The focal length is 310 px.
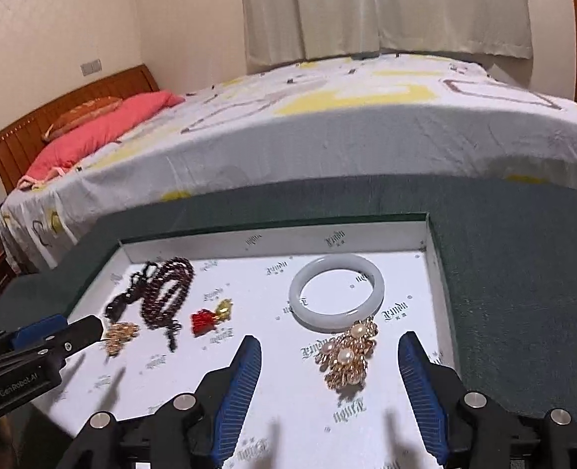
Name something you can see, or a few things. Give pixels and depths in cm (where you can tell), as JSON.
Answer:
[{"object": "shallow white printed-paper tray", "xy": [276, 241], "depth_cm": 26.3}, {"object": "pearl-set gold brooch", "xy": [348, 355], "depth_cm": 15.2}, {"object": "pale jade bangle", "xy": [336, 298]}]

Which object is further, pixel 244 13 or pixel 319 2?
pixel 244 13

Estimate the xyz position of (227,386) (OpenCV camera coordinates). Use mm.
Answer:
(-19, 44, 81)

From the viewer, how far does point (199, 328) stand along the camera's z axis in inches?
8.57

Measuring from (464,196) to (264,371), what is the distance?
0.920 ft

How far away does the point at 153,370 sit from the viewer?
19.8 centimetres

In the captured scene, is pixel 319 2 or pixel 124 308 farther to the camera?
pixel 319 2

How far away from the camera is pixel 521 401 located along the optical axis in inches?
4.45

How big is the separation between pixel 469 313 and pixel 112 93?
2192 millimetres

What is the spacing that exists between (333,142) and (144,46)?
7.225 ft

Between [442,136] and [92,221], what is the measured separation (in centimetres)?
76.1

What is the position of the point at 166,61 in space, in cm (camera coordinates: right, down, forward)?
(-91.0, -125.0, 182.7)

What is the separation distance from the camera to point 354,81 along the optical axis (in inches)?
25.99

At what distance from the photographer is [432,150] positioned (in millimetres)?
364

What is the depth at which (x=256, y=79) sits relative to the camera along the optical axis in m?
1.350

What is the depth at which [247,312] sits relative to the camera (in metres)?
0.225

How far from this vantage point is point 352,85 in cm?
58.4

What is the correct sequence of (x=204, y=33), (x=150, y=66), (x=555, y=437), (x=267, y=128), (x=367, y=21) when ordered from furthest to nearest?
(x=150, y=66) → (x=204, y=33) → (x=367, y=21) → (x=267, y=128) → (x=555, y=437)
